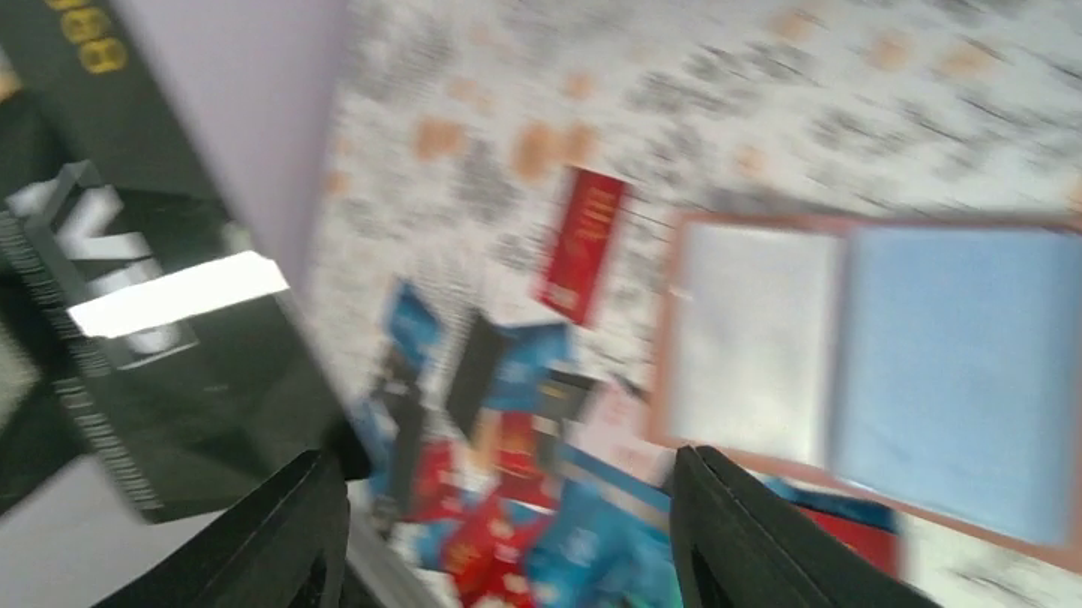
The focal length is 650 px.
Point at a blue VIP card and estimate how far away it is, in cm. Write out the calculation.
Pixel: (538, 352)
Edges: (520, 411), (541, 323)
Size in pixels = √((541 − 520)² + (411 − 323)²) = 90 px
Real size ≈ 5.7 cm
Distance from the camera = focal length × real size ÷ size in pixels = 650 × 5.7 ÷ 90 = 41.2 cm
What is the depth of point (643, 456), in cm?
31.7
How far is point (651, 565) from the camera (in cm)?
30.6
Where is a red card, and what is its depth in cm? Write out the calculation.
Pixel: (568, 285)
Edges: (560, 313), (600, 176)
Size in pixels = √((600 − 560)² + (313 − 176)²) = 143 px
Real size ≈ 8.4 cm
Distance from the camera = focal length × real size ÷ size in pixels = 650 × 8.4 ÷ 143 = 38.2 cm
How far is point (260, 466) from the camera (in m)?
0.100
